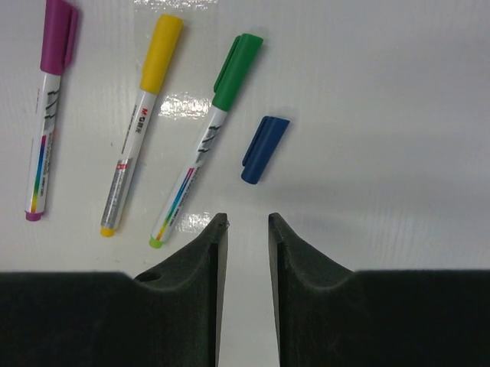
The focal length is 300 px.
From the camera's view, can you rule out the purple cap at (62, 14) being to the right of the blue pen cap at (271, 129)?

yes

If the yellow-capped pen at (165, 34) and the purple cap at (62, 14) got mixed up and traded places, where would the yellow-capped pen at (165, 34) sit relative to the purple cap at (62, 14) afterward, left or right?

left

Looking from the camera, on which side of the blue pen cap at (271, 129) would you find the yellow-capped pen at (165, 34), left or right?

left

In top-left-origin pixel coordinates, is the y of the blue pen cap at (271, 129) minus the y of the yellow-capped pen at (165, 34) positive or negative?

positive

